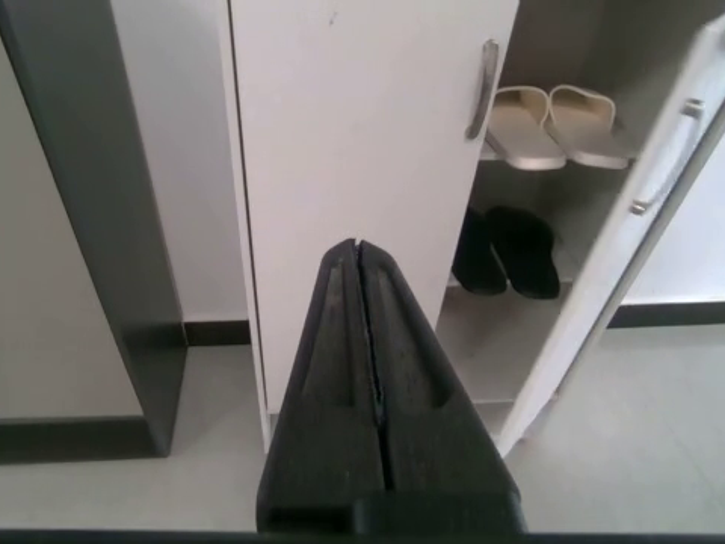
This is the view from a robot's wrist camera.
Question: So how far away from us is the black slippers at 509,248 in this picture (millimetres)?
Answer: 786 millimetres

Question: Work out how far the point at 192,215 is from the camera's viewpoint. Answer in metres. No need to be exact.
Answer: 0.84 metres

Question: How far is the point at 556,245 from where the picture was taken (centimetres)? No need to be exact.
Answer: 82 centimetres

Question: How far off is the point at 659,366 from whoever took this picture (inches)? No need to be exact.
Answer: 43 inches

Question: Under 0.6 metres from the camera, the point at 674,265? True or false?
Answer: false

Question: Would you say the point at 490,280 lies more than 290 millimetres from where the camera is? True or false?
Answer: true

